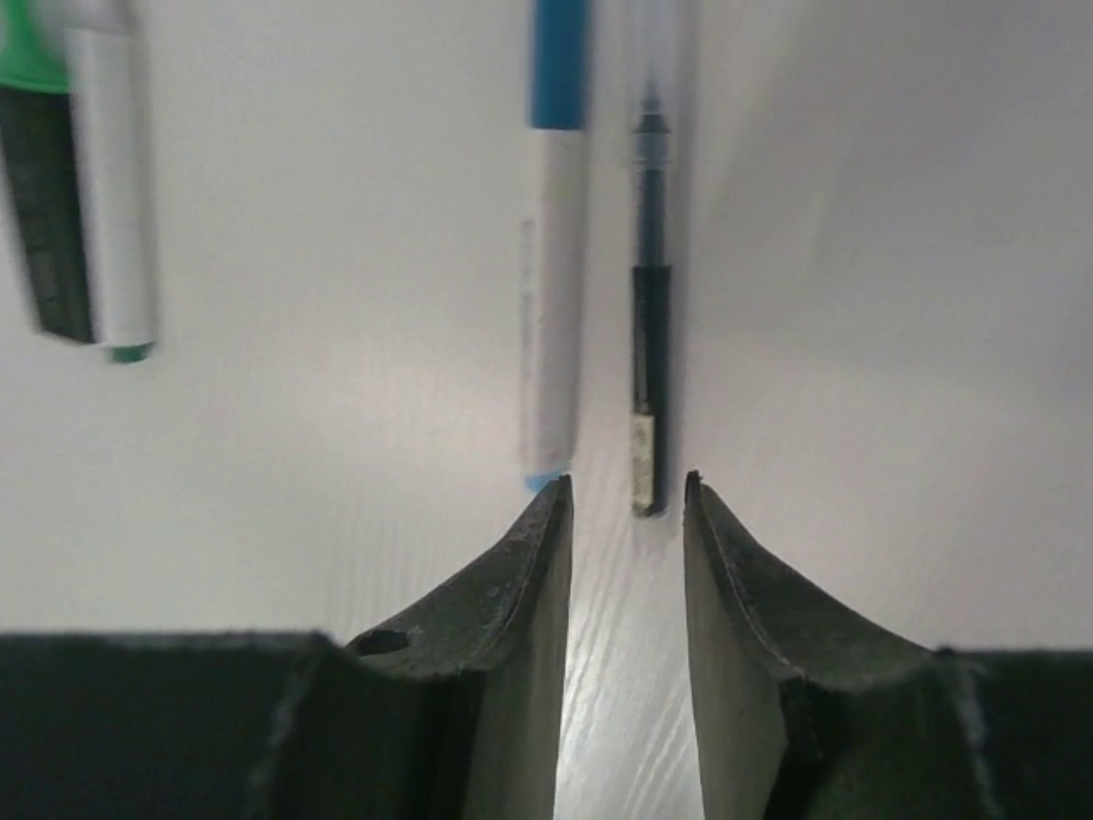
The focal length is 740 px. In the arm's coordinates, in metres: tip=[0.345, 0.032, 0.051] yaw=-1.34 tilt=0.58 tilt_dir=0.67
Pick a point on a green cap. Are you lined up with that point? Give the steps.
Green cap: at (26, 69)
Going straight down, the gripper lands at: (676, 414)
Gap right in the image ≈ -0.170 m
Gap up in the image ≈ 0.083 m
Image right, in the arm's axes = (cos(yaw), sin(yaw)) = (cos(-1.34), sin(-1.34)) = (0.229, -0.973)
Image up, in the arm's axes = (-sin(yaw), cos(yaw)) = (0.973, 0.229)
Move = gap right * image right + gap up * image up = -0.170 * (0.229, -0.973) + 0.083 * (0.973, 0.229) = (0.042, 0.184) m
Goal = tip + move = (0.345, 0.032) + (0.042, 0.184) = (0.387, 0.216) m
Length of the move = sqrt(0.042^2 + 0.184^2) = 0.189 m
Lined up (within 0.02 m)? 0.189 >= 0.02, so no
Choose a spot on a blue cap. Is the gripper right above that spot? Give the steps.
Blue cap: at (564, 106)
Going straight down, the gripper lands at: (676, 414)
Gap right in the image ≈ -0.025 m
Gap up in the image ≈ 0.074 m
Image right, in the arm's axes = (cos(yaw), sin(yaw)) = (cos(-1.34), sin(-1.34)) = (0.229, -0.973)
Image up, in the arm's axes = (-sin(yaw), cos(yaw)) = (0.973, 0.229)
Move = gap right * image right + gap up * image up = -0.025 * (0.229, -0.973) + 0.074 * (0.973, 0.229) = (0.066, 0.041) m
Goal = tip + move = (0.345, 0.032) + (0.066, 0.041) = (0.411, 0.073) m
Length of the move = sqrt(0.066^2 + 0.041^2) = 0.078 m
Lined up (within 0.02 m)? 0.078 >= 0.02, so no
